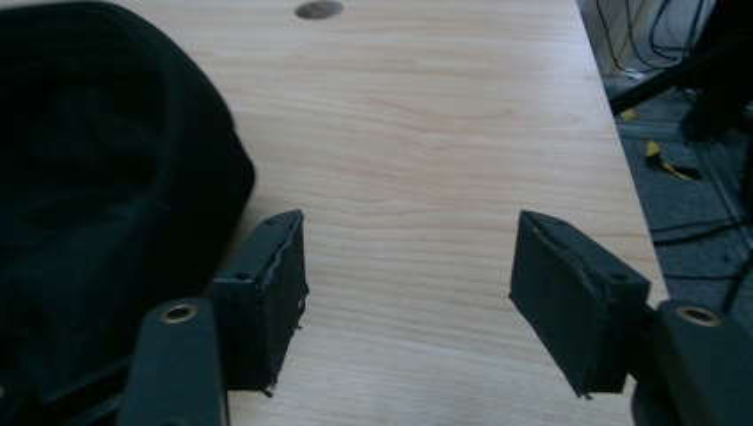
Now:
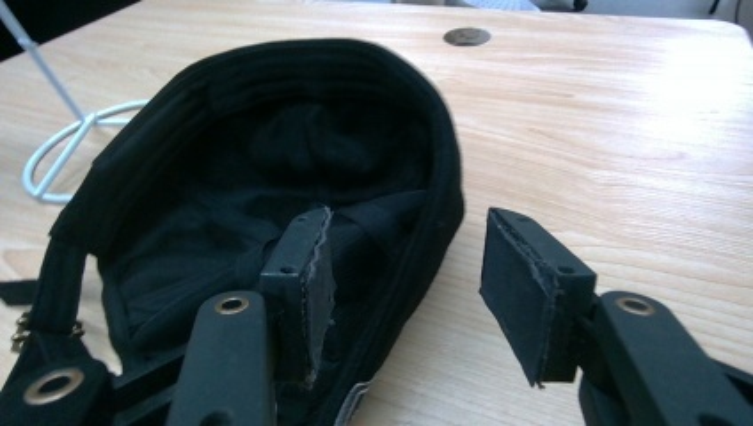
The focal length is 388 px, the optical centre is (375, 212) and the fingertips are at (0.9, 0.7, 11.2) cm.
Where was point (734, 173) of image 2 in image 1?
[552, 124]
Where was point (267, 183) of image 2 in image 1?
[62, 186]
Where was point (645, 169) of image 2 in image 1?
[474, 128]
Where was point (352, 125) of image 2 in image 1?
[141, 107]
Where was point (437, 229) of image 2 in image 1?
[160, 214]
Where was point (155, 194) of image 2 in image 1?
out of view
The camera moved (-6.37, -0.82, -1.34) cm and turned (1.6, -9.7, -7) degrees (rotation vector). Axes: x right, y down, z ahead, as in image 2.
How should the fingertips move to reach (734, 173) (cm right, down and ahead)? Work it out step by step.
In image 1: (552, 124)
Lens distortion: small
Corrected for the turn = (552, 124) rotated by (-1.6, 9.7, 7) degrees = (648, 156)
Shift in x = 648 - 734 = -86 px
Pixels from centre = 648 - 375 = 273 px
Depth = (focal length × move right - pixels from centre × move ahead) / shift = (388 × (-6.37) - 273 × (-1.34)) / (-86) = (-2471.56 - (-365.82)) / (-86) = -2105.74 / (-86) = 24.5 cm
Right of the camera ≈ 22.9 cm
Down from the camera ≈ -2.5 cm
From the fingertips = (right, down, depth) - fingertips = (22.9, -2.5, 24.5) - (0.9, 0.7, 11.2) = (22.0, -3.2, 13.3) cm
Between the fingers? no
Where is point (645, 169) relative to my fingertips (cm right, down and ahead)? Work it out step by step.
In image 1: (474, 128)
Lens distortion: small
Corrected for the turn = (474, 128) rotated by (-1.6, 9.7, 7) degrees = (557, 152)
Shift in x = 557 - 645 = -88 px
Pixels from centre = 557 - 375 = 182 px
Depth = (focal length × move right - pixels from centre × move ahead) / shift = (388 × (-6.37) - 182 × (-1.34)) / (-88) = (-2471.56 - (-243.88)) / (-88) = -2227.68 / (-88) = 25.3 cm
Right of the camera ≈ 17.8 cm
Down from the camera ≈ -2.8 cm
From the fingertips = (right, down, depth) - fingertips = (17.8, -2.8, 25.3) - (0.9, 0.7, 11.2) = (16.9, -3.5, 14.1) cm
Between the fingers? no
